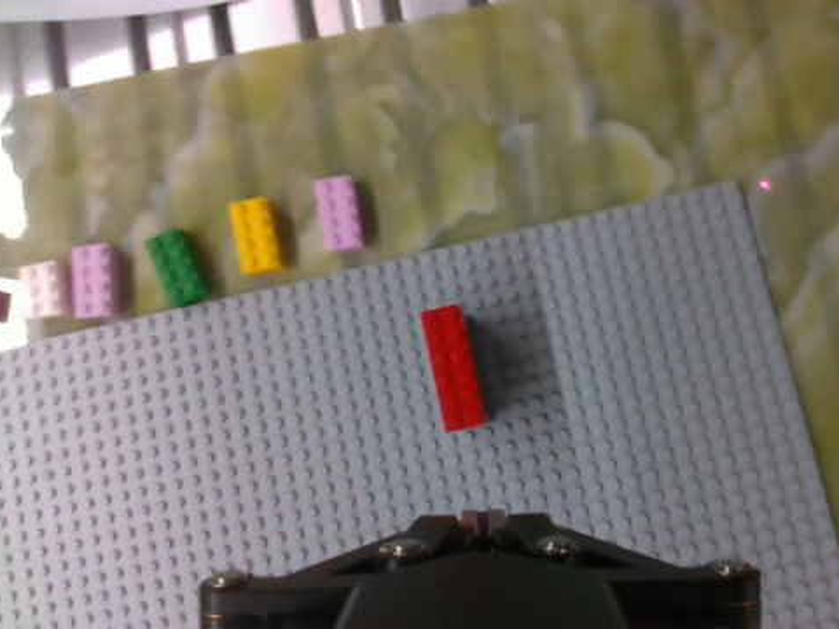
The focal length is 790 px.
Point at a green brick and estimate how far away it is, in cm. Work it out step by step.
Location: (170, 252)
Endpoints: (162, 235), (191, 302)
Size in pixels = sqrt((191 - 162)^2 + (302 - 235)^2) = 73 px
Real size ≈ 3.3 cm
Depth = focal length * real size / size in pixels = 790 * 3.3 / 73 = 35.7 cm
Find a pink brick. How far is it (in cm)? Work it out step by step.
Location: (338, 203)
Endpoints: (332, 177), (346, 253)
Size in pixels = sqrt((346 - 332)^2 + (253 - 177)^2) = 77 px
Real size ≈ 3.4 cm
Depth = focal length * real size / size in pixels = 790 * 3.4 / 77 = 34.9 cm
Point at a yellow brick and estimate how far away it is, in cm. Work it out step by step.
Location: (252, 217)
Endpoints: (248, 199), (263, 273)
Size in pixels = sqrt((263 - 248)^2 + (273 - 199)^2) = 76 px
Real size ≈ 3.3 cm
Depth = focal length * real size / size in pixels = 790 * 3.3 / 76 = 34.3 cm
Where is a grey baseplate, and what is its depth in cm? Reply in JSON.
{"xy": [208, 437], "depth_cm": 34.0}
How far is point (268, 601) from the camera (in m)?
0.12
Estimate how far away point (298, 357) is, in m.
0.34
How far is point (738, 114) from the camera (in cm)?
34.5
